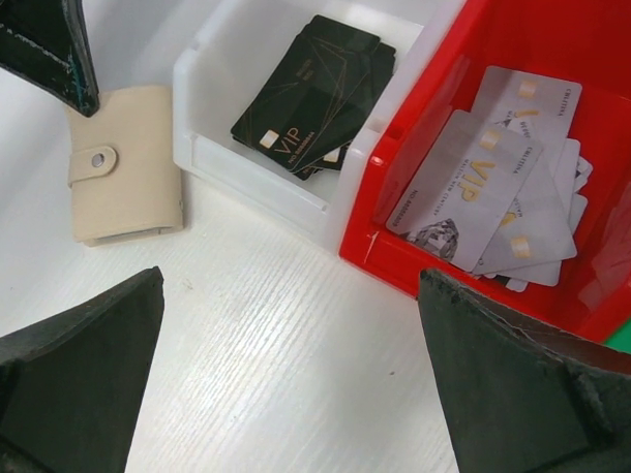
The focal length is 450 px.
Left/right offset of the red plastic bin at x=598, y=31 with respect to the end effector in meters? Right: 0.159 m.
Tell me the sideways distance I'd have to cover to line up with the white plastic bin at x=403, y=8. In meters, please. Right: 0.075 m.
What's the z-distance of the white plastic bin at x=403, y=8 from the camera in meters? About 0.297 m.
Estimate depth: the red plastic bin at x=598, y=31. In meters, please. About 0.229 m.
